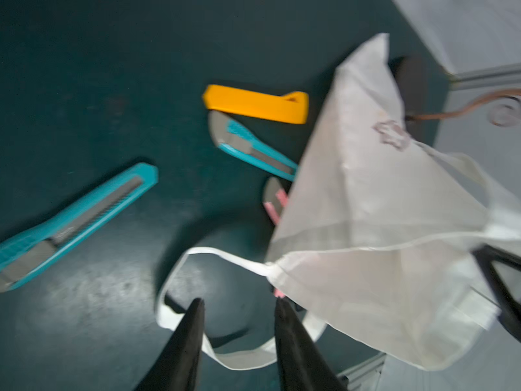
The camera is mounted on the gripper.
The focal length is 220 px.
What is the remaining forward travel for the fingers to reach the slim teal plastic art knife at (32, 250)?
about 7.9 cm
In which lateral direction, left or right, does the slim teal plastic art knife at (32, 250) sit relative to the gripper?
left
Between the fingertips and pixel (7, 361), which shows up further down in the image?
pixel (7, 361)
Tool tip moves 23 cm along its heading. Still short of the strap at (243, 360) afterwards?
no
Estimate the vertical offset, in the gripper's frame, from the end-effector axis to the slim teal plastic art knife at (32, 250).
down by 3.6 cm
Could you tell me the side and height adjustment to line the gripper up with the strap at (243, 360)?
right by 0.1 cm and down by 24.5 cm
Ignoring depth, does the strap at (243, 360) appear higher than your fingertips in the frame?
no
